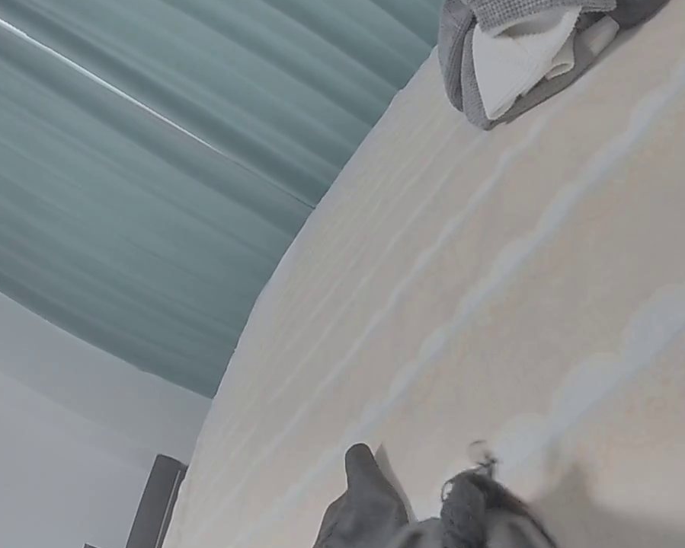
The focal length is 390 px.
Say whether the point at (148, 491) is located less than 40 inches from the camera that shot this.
No.
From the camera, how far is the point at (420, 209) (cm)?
I'd say 32.0 centimetres.
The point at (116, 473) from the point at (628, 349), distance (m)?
Just about 2.691 metres.
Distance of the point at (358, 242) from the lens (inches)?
Somewhere near 18.5 inches.
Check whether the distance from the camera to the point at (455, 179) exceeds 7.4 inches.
Yes.
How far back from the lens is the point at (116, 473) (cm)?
It's about 207.5 centimetres away.
